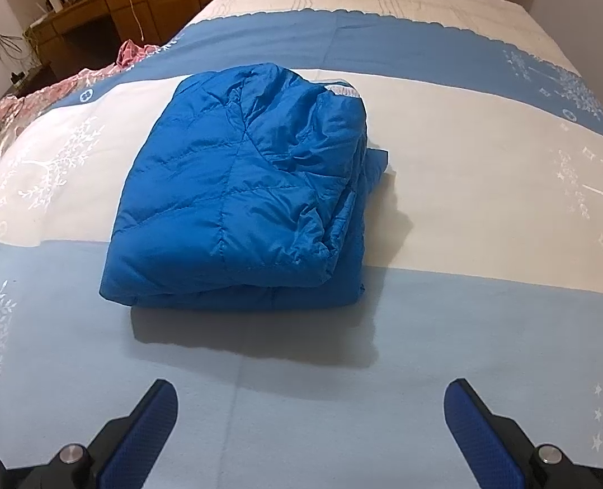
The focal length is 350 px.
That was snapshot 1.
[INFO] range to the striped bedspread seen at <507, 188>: 357mm
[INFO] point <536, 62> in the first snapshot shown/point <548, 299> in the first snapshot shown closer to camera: point <548, 299> in the first snapshot shown
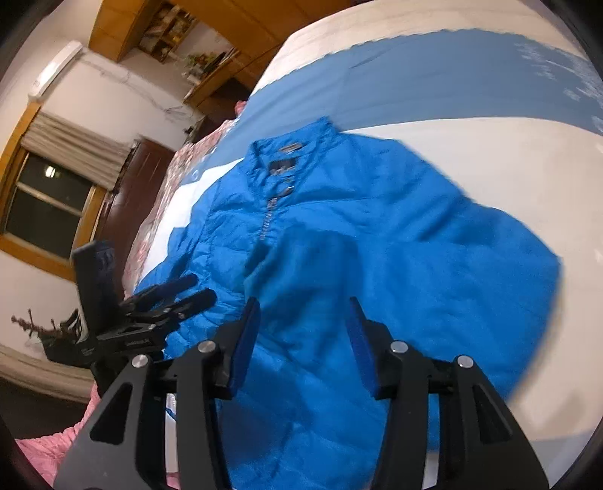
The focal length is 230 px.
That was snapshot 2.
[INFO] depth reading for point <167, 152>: 2028mm
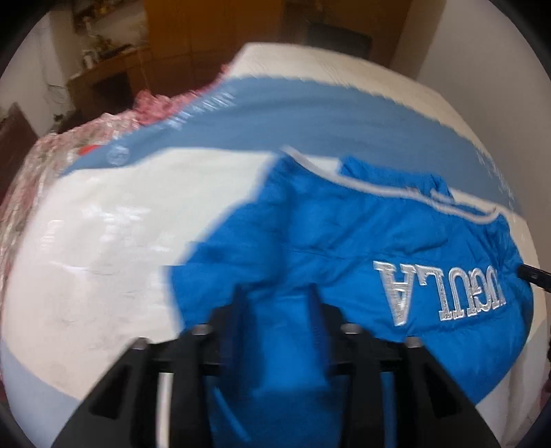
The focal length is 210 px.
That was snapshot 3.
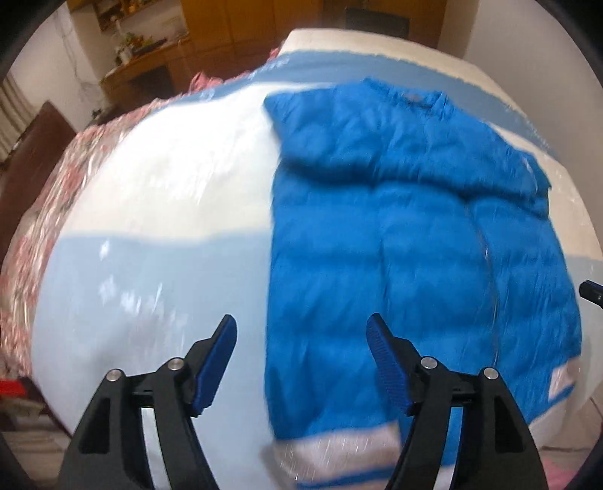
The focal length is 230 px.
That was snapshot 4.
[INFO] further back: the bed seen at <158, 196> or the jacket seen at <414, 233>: the bed
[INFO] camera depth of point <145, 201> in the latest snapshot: 261mm
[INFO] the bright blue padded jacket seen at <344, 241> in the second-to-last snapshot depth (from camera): 159mm
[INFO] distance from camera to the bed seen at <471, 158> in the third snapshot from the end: 175mm
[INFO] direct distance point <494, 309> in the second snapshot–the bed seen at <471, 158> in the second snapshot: 150mm
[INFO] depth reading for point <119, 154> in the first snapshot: 429mm
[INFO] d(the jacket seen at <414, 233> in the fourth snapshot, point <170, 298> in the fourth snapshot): 241mm
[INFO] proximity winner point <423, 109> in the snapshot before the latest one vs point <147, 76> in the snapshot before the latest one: point <423, 109> in the snapshot before the latest one
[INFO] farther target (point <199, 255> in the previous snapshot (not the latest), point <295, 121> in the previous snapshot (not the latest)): point <295, 121> in the previous snapshot (not the latest)
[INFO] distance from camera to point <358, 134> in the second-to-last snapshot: 293mm
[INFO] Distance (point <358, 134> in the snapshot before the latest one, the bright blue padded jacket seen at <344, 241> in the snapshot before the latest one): 226mm
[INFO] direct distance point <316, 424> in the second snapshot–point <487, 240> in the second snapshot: 219mm
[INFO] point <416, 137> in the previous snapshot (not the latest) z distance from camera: 328mm
